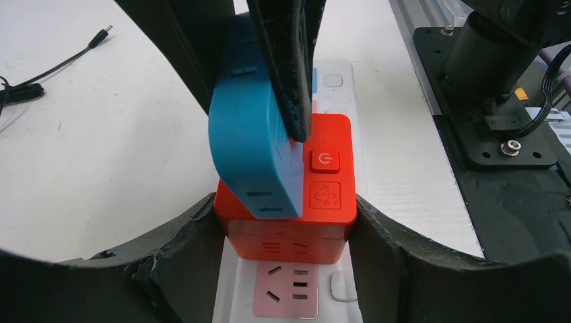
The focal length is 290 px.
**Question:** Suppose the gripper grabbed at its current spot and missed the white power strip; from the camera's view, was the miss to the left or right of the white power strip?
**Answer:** left

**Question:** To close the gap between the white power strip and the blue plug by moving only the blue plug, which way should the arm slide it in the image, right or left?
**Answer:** right

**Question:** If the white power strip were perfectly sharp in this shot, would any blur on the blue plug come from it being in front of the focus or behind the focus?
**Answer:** in front of the focus

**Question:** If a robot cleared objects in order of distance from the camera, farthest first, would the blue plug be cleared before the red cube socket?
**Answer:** no

